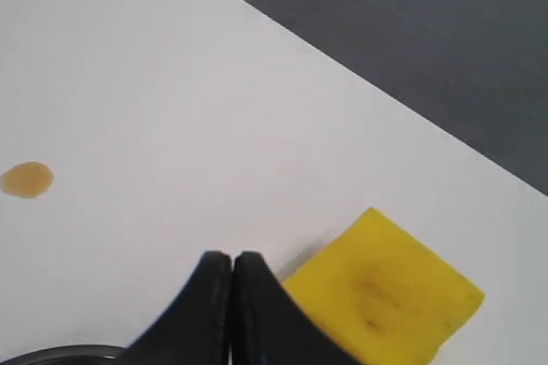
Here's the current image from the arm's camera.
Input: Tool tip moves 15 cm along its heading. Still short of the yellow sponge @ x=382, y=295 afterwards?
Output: Yes.
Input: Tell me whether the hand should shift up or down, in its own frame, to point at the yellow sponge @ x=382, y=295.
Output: Down.
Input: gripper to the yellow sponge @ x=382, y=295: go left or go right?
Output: Right.
